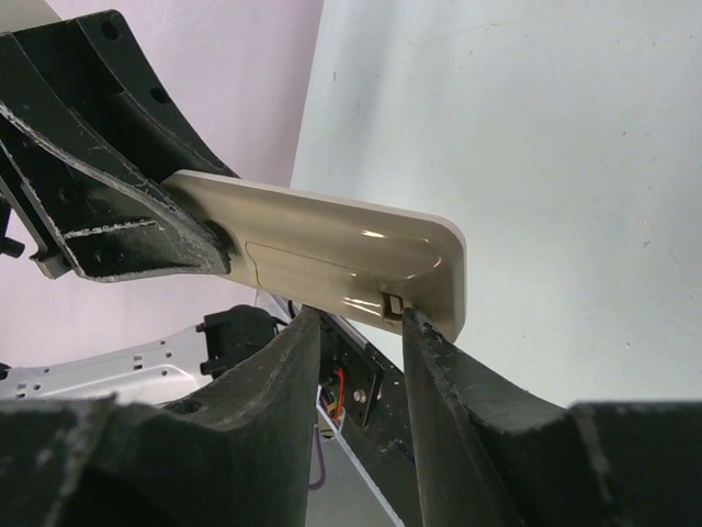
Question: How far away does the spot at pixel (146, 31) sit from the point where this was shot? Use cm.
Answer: 64.2 cm from the camera.

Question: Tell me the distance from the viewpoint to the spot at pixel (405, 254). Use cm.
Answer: Somewhere near 14.3 cm.

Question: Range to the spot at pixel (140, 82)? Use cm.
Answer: 20.8 cm from the camera.

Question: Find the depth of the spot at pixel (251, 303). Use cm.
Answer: 82.9 cm.

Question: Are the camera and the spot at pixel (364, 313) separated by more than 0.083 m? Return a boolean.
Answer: true

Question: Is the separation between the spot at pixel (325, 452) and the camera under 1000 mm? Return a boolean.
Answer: true

